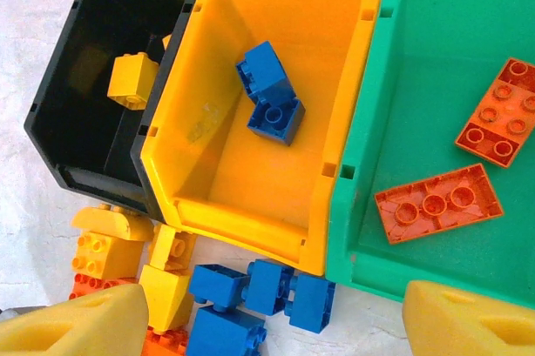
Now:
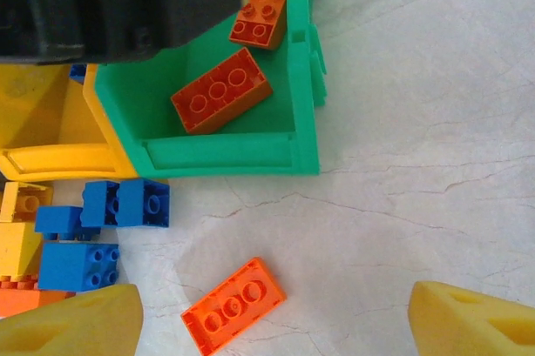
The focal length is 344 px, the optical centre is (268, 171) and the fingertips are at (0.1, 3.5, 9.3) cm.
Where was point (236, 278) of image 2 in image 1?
out of view
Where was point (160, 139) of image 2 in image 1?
[370, 256]
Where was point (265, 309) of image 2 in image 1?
out of view
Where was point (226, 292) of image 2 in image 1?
out of view
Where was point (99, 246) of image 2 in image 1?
[256, 330]
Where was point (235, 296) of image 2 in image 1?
out of view
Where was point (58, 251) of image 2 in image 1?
[216, 324]
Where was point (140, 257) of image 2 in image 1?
[289, 345]
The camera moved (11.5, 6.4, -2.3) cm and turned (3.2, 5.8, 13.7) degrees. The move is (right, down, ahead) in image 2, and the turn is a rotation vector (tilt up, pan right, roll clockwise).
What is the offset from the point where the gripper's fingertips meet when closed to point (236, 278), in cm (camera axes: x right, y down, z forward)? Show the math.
In image 1: out of view, so can't triangulate
Depth ~ 21.8 cm
Right of the camera = (x - centre x) * depth / focal length = (236 - 268) * 21.8 / 344 = -2.0 cm
Down from the camera = (y - centre y) * depth / focal length = (278 - 171) * 21.8 / 344 = 6.8 cm
From the fingertips = (right, down, depth) - fingertips = (-2.0, 6.8, 21.8) - (0.1, 3.5, 9.3) = (-2.1, 3.3, 12.5) cm
Between the fingers? no
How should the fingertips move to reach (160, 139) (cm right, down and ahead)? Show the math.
In image 1: (370, 256)
Lens distortion: small
With the camera's turn undone = (370, 256) rotated by (-3.2, -5.8, -13.7) degrees = (354, 252)
Disparity in x = 354 - 160 = 194 px
Pixels from centre = 354 - 268 = 86 px
Depth = (focal length * move right - pixels from centre * move ahead) / disparity = (344 * 11.5 - 86 * (-2.3)) / 194 = (3956 - (-197.8)) / 194 = 4153.8 / 194 = 21.4 cm
Right of the camera = (x - centre x) * depth / focal length = (160 - 268) * 21.4 / 344 = -6.7 cm
Down from the camera = (y - centre y) * depth / focal length = (139 - 171) * 21.4 / 344 = -2.0 cm
From the fingertips = (right, down, depth) - fingertips = (-6.7, -2.0, 21.4) - (0.1, 3.5, 9.3) = (-6.8, -5.5, 12.1) cm
Between the fingers? no
